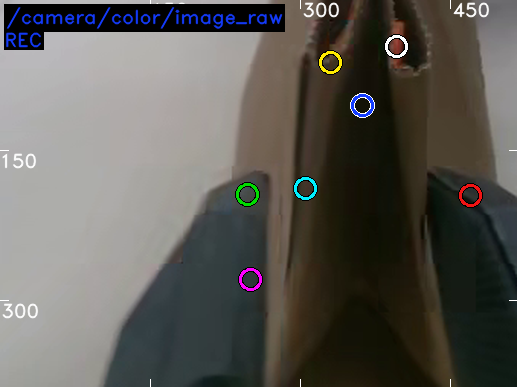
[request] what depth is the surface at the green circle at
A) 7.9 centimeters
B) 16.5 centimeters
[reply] A
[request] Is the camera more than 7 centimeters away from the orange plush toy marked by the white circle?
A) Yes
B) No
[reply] A
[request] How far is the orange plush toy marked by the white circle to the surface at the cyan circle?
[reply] 2.6 centimeters
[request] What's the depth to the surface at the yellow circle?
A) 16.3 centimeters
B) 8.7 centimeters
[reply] B
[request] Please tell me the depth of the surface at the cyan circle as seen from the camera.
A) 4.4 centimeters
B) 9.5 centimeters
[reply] B
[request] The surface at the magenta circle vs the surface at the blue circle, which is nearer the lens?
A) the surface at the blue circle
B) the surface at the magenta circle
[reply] B
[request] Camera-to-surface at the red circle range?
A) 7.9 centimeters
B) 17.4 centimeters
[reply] A
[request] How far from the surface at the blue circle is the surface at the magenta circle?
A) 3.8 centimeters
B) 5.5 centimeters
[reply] A
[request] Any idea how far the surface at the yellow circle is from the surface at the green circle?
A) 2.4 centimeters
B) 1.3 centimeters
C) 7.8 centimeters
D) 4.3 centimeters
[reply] A
